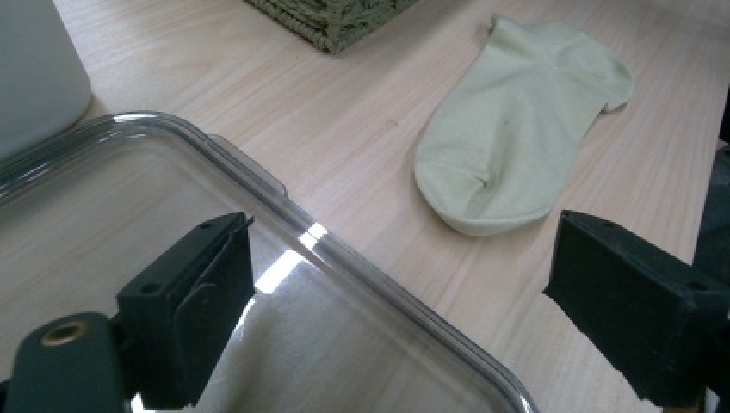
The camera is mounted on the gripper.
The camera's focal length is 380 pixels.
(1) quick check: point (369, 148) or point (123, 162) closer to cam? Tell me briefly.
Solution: Closer: point (123, 162)
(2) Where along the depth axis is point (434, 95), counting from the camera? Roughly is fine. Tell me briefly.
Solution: Close to 20 centimetres.
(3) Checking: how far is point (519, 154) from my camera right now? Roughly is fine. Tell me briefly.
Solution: 19 centimetres from the camera.
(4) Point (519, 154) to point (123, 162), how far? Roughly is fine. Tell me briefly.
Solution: approx 18 centimetres
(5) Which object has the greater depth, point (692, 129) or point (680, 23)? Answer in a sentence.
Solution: I'd go with point (680, 23).
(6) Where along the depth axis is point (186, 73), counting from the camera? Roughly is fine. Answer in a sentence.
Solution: I'd say 17 centimetres.
